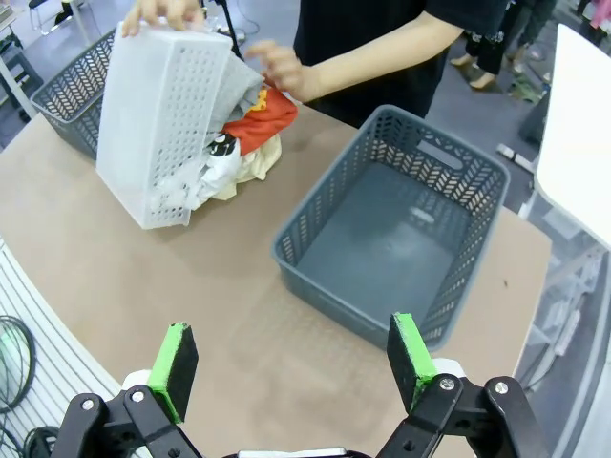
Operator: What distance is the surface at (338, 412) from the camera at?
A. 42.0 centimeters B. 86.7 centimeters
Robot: A
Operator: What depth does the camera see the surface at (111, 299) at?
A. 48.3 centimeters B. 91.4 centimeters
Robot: A
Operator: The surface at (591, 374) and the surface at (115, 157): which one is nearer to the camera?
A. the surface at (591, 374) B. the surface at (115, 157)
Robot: B
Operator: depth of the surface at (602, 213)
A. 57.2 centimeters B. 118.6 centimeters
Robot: A
